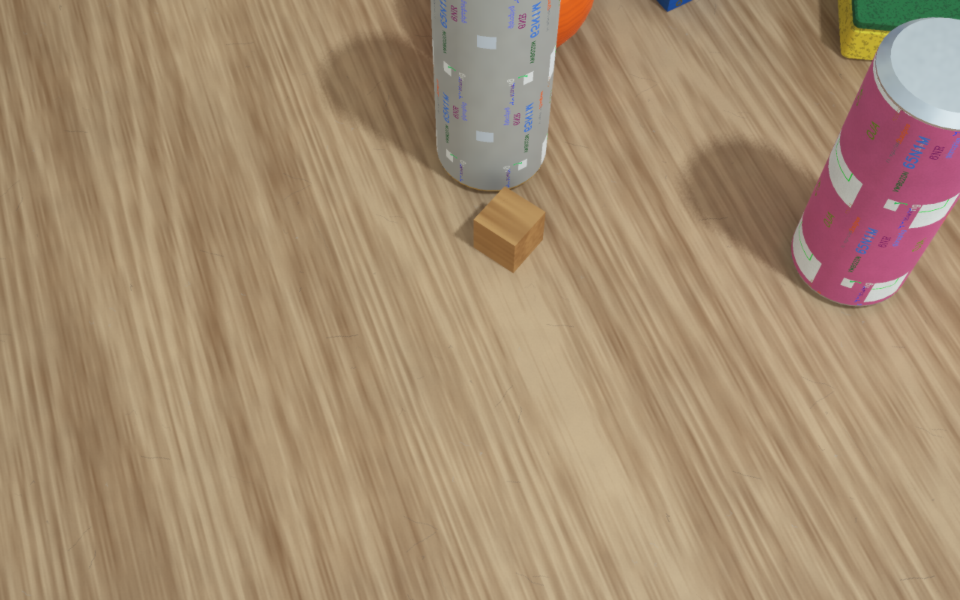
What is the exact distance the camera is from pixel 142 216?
1.746 ft

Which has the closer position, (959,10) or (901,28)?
(901,28)

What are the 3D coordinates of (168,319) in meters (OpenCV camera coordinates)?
(-0.139, 0.009, 0.505)

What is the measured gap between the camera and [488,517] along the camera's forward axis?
0.461 m

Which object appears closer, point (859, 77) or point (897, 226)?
point (897, 226)

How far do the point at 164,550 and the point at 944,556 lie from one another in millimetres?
312

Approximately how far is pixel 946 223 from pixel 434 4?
26.4 centimetres

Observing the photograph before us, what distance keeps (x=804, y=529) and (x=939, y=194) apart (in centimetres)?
14.3

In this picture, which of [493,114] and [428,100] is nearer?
[493,114]

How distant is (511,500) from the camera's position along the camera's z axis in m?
0.464

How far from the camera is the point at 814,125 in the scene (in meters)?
0.562

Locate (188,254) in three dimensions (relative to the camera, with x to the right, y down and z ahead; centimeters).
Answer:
(-13.4, -2.1, 52.2)

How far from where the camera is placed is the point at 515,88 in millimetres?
474

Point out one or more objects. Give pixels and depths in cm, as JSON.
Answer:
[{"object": "block", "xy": [508, 229], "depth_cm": 50.3}]

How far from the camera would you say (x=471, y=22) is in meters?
0.441

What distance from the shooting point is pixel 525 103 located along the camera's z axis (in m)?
0.486

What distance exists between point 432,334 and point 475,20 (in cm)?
14.0

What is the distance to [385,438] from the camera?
477 mm
